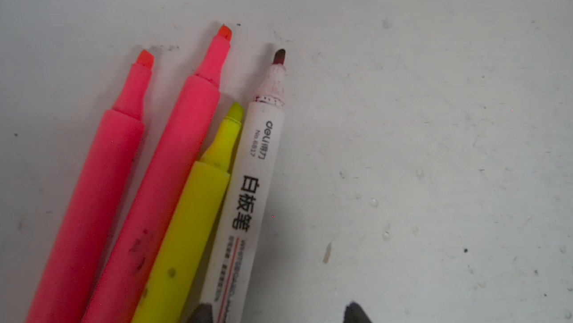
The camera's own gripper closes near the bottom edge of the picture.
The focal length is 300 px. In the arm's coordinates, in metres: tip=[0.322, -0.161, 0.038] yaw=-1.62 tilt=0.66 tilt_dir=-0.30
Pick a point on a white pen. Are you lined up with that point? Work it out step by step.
White pen: at (248, 199)
Where the gripper would land if lowered vertically: (259, 292)
Offset right in the picture ≈ -0.007 m
Offset up in the picture ≈ 0.035 m
Picture right, in the arm's axes = (cos(yaw), sin(yaw)) = (cos(-1.62), sin(-1.62)) = (-0.049, -0.999)
Picture up, in the arm's axes = (-sin(yaw), cos(yaw)) = (0.999, -0.049)
Move = offset right × picture right + offset up × picture up = -0.007 × (-0.049, -0.999) + 0.035 × (0.999, -0.049) = (0.035, 0.005) m
New position = tip + move = (0.322, -0.161) + (0.035, 0.005) = (0.357, -0.156) m
Length of the move = √(0.035² + 0.005²) = 0.035 m
Lined up (within 0.02 m)? 0.035 ≥ 0.02, so no
